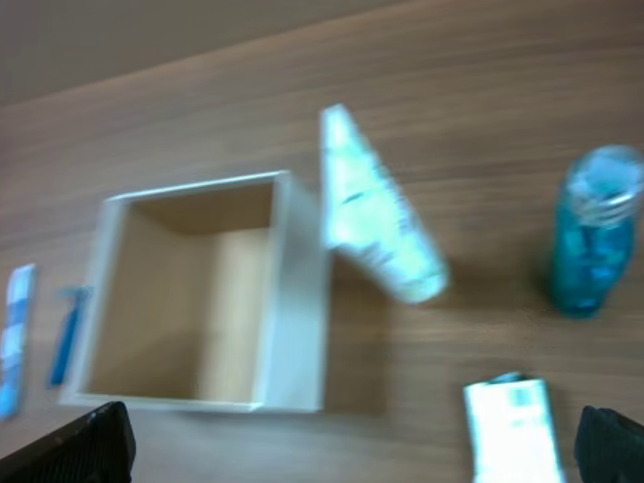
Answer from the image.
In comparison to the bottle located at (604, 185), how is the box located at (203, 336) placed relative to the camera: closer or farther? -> Farther.
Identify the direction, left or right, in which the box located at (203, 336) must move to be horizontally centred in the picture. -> Right.
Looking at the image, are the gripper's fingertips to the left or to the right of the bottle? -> Left.
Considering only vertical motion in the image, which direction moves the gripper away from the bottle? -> Down.
